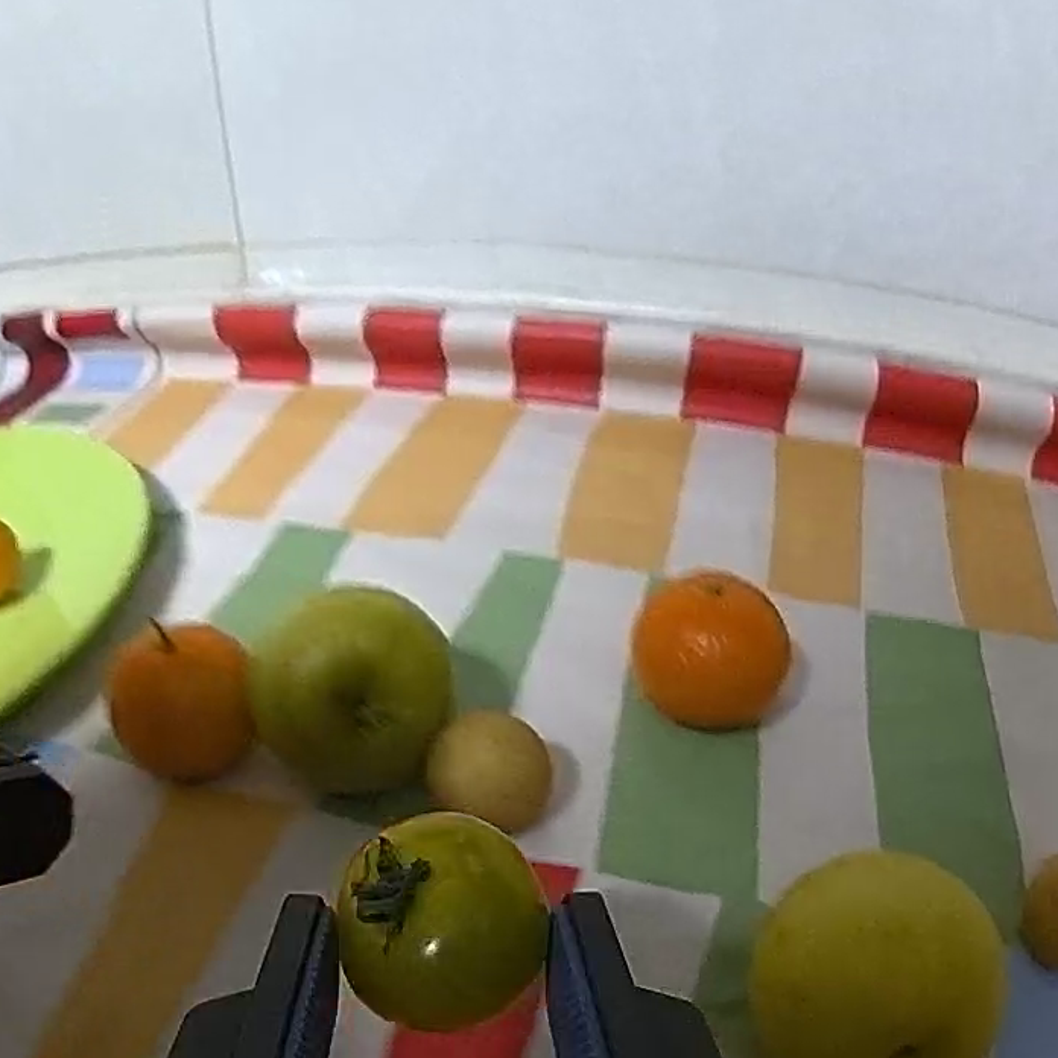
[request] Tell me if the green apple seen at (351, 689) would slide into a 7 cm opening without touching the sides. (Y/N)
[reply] Y.
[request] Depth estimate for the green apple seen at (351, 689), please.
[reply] 20.6 cm.
